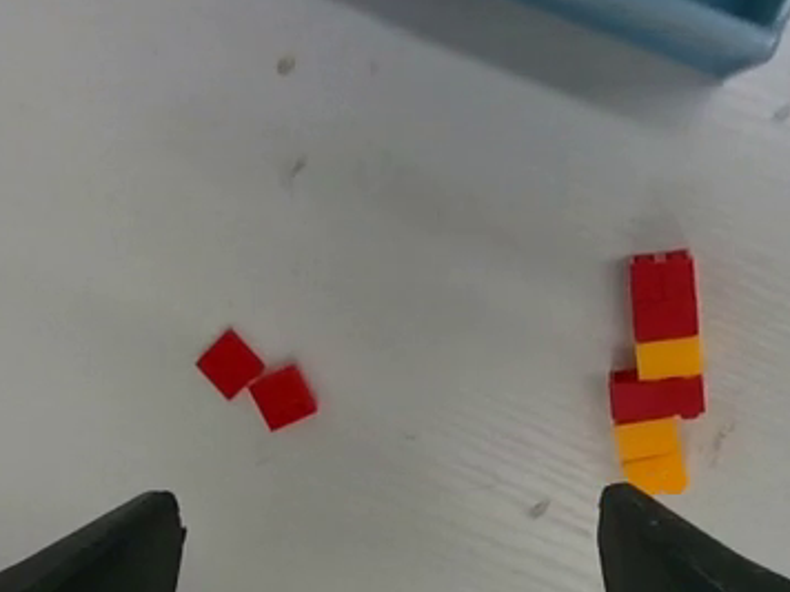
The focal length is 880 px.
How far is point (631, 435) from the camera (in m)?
0.230
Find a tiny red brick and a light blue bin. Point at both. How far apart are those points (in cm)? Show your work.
Tiny red brick: at (285, 397), depth ≈ 26.3 cm
Light blue bin: at (717, 21), depth ≈ 14.7 cm
Gap across the image ≈ 11.1 cm
Depth gap = 26.3 - 14.7 = 11.6 cm
Straight-line distance = √(gap across the image² + depth gap²) = √(11.1² + 11.6²) = 16.1 cm
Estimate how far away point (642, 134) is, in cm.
22.4
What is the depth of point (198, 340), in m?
0.267
